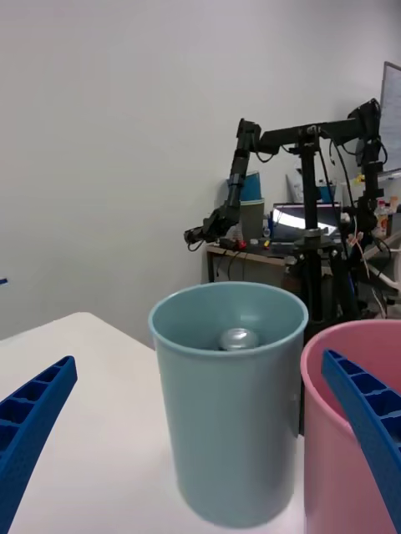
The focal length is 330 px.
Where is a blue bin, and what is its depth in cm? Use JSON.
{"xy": [225, 417], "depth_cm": 29.6}
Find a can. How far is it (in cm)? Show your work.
Pixel: (239, 338)
Opposite edges: (220, 341), (256, 336)
Span in the image = sqrt((256 - 220)^2 + (341 - 336)^2) = 36 px
True span ≈ 4.4 cm
Distance from the camera = focal length * true span / span in the image = 330 * 4.4 / 36 = 40.3 cm
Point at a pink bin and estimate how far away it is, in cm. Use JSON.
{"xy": [342, 434], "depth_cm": 19.3}
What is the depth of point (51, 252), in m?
1.329
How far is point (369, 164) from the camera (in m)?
0.792
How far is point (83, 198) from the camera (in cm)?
138.8
